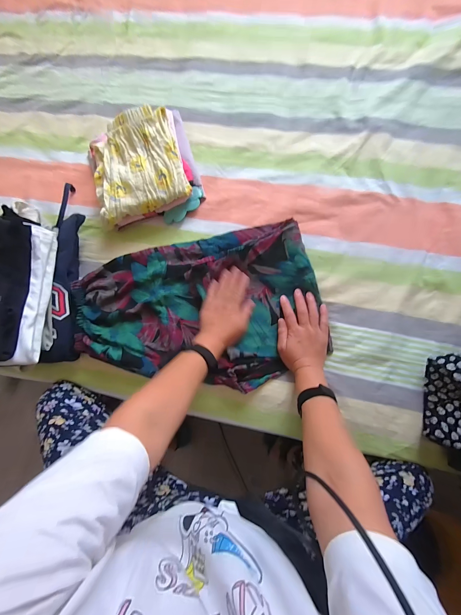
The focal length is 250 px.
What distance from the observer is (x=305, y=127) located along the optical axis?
0.600 m

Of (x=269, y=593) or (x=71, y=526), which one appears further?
(x=269, y=593)

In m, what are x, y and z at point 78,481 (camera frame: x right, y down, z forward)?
(-0.127, 0.146, 0.199)

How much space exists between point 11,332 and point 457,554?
1.482 m

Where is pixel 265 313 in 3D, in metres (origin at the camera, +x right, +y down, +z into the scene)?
(0.077, 0.014, 0.544)

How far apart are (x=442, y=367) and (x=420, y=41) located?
2.435 ft

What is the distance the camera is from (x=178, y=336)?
0.542m

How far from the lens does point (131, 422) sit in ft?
0.972

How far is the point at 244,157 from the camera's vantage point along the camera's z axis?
601 mm

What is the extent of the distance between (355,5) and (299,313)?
31.04 inches

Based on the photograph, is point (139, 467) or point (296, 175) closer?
point (139, 467)

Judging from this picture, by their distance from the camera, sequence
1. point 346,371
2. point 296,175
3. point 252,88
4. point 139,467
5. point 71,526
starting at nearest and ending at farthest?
point 71,526, point 139,467, point 346,371, point 296,175, point 252,88

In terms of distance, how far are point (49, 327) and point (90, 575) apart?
18.57 inches

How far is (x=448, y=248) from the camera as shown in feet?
1.721

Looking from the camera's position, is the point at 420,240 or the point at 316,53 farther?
the point at 316,53

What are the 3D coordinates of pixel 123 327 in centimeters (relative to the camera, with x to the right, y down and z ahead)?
(-24.3, 4.8, 55.4)

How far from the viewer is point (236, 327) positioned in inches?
20.55

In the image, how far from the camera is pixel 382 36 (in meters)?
0.611

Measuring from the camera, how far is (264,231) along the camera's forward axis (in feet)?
1.828

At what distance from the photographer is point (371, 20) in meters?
0.623

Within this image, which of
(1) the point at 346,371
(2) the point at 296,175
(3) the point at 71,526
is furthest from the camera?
(2) the point at 296,175

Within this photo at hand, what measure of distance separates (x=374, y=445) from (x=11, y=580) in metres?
0.548

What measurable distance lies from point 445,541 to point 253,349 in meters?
1.094
